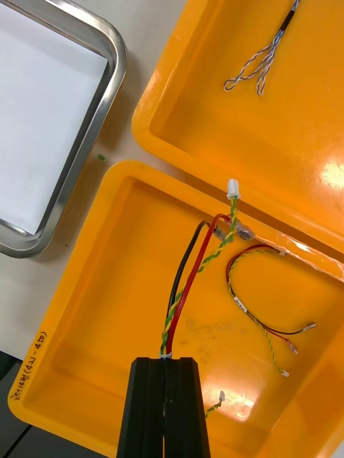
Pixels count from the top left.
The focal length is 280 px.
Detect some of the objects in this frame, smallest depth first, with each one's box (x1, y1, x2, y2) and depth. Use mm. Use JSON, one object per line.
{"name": "metal tray", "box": [0, 0, 127, 258], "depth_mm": 266}
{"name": "blue white twisted cable", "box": [224, 0, 300, 96], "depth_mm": 284}
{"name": "white paper sheet", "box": [0, 4, 107, 234], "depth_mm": 298}
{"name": "orange plastic bin", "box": [133, 0, 344, 253], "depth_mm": 301}
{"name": "orange plastic bin", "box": [9, 162, 344, 458], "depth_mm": 347}

